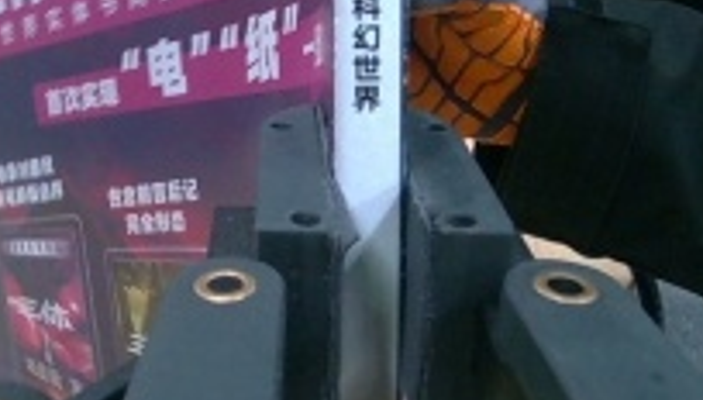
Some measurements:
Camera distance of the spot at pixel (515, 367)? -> about 0.072 metres
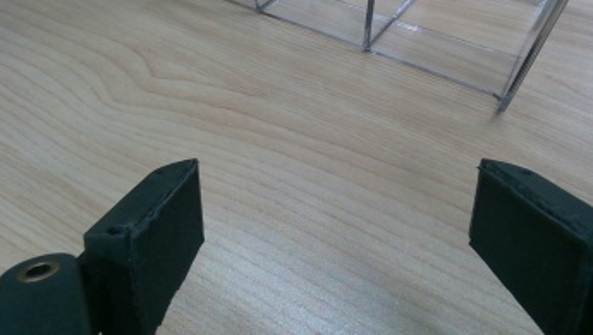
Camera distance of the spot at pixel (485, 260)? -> about 0.091 metres
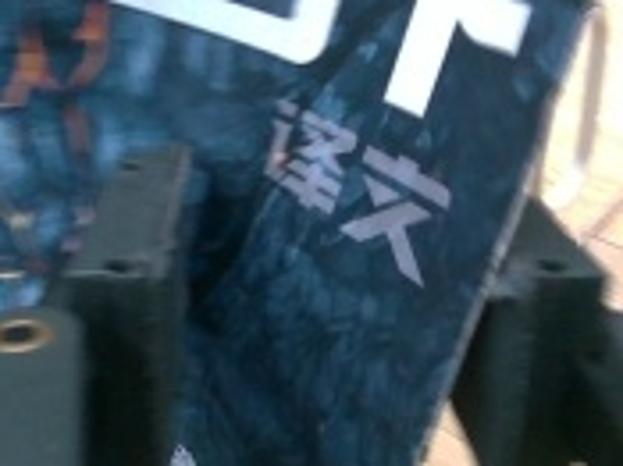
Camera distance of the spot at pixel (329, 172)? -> about 0.105 metres
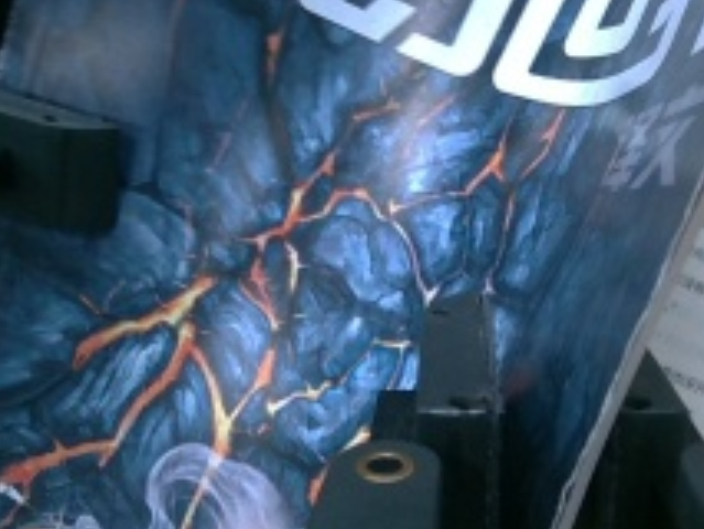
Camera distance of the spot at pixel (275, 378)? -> about 0.158 metres
